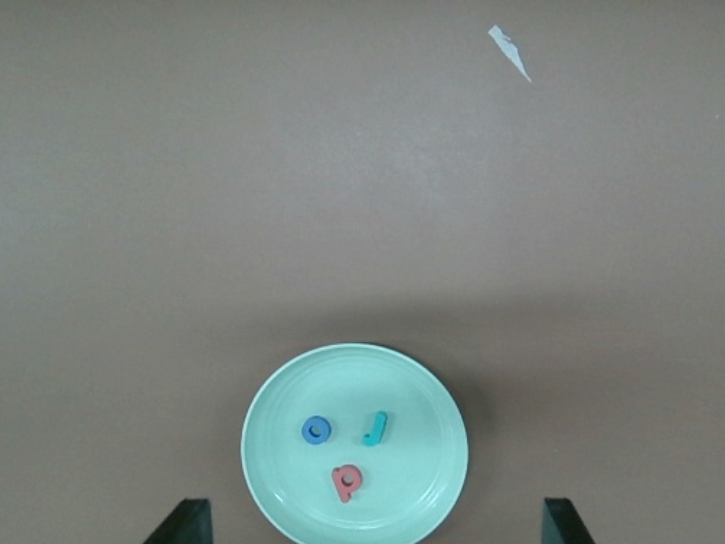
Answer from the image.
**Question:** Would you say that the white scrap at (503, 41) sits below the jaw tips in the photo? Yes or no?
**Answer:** No

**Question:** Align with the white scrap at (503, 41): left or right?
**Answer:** right

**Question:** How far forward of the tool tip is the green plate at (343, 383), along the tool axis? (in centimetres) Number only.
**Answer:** 33.1

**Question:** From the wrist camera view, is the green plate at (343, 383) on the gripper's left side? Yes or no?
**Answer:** Yes

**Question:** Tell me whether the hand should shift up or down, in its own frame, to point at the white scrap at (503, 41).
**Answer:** up

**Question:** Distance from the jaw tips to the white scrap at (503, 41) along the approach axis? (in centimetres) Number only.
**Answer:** 31.9

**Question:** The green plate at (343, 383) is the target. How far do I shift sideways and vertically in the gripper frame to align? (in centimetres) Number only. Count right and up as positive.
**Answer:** [-5.3, -4.2]

